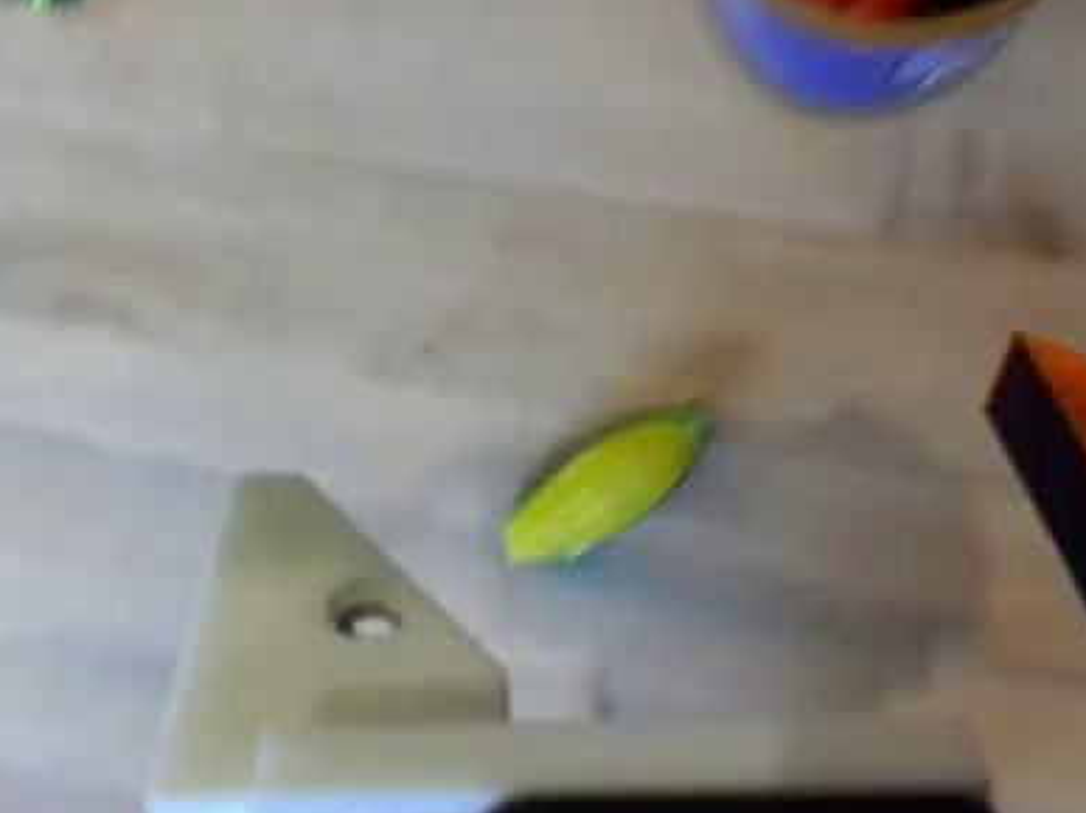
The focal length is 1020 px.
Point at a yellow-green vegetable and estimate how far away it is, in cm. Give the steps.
Position in the image: (621, 475)
Edges: (509, 559), (704, 412)
Apparent size = sqrt((704 - 509)**2 + (559 - 412)**2) = 244 px
Real size ~ 10.0 cm
Depth = focal length * real size / apparent size = 1020 * 10.0 / 244 = 41.8 cm
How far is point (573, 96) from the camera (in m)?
0.462
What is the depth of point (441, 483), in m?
0.438
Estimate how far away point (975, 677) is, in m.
0.394
